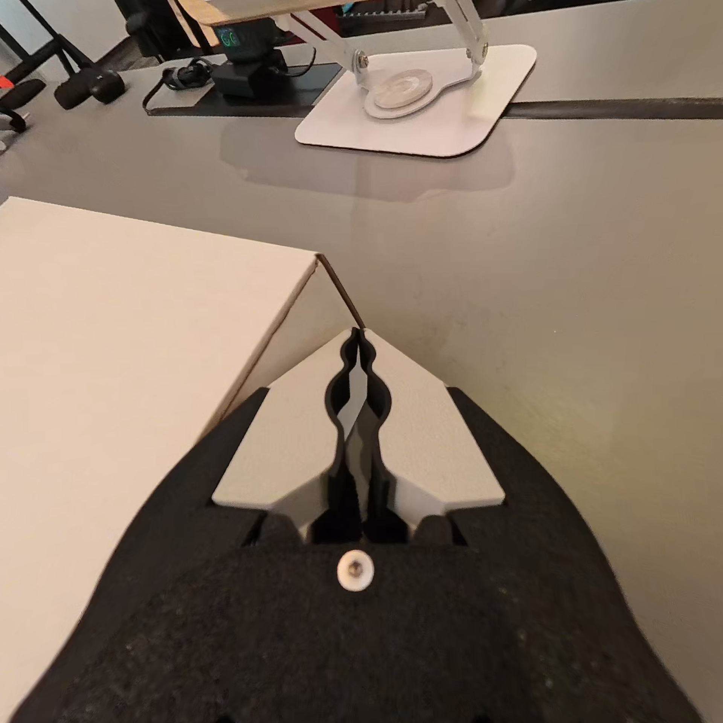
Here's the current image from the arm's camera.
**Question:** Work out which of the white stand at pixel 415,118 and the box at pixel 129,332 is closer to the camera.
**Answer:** The box.

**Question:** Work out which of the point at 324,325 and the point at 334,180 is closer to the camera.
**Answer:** The point at 324,325.

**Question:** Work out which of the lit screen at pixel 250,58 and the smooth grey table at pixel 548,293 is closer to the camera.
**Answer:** The smooth grey table.

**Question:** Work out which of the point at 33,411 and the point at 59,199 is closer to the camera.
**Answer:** The point at 33,411.

